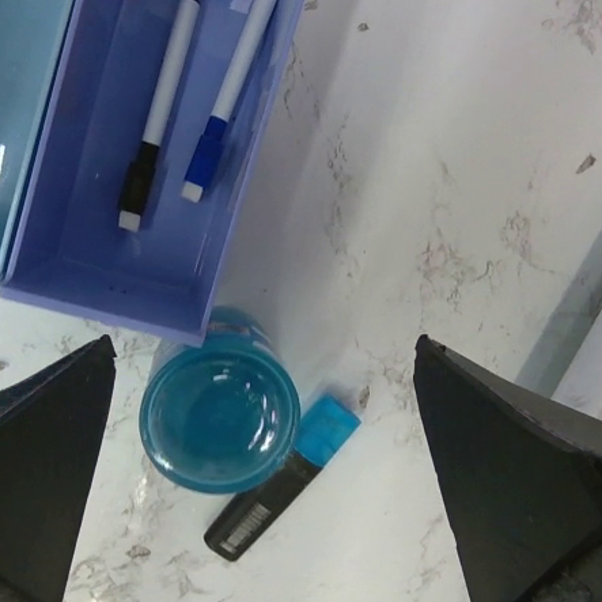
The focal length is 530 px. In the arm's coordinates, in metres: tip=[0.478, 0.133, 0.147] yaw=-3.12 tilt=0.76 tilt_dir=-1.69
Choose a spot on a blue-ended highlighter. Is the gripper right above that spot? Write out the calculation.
Blue-ended highlighter: pixel (328, 426)
Going straight down, the gripper lands at: (232, 290)
Error right in the image ≈ 0.047 m
Error up in the image ≈ -0.071 m
Image right, in the arm's axes = (cos(yaw), sin(yaw)) = (cos(-3.12), sin(-3.12)) = (-1.000, -0.022)
Image up, in the arm's axes = (-sin(yaw), cos(yaw)) = (0.022, -1.000)
Move = error right × image right + error up × image up = 0.047 × (-1.000, -0.022) + (-0.071) × (0.022, -1.000) = (-0.049, 0.070) m
New position = tip + move = (0.478, 0.133) + (-0.049, 0.070) = (0.429, 0.203) m
Length of the move = √((-0.049)² + 0.070²) = 0.085 m
Lined up (within 0.02 m)? 0.085 ≥ 0.02, so no
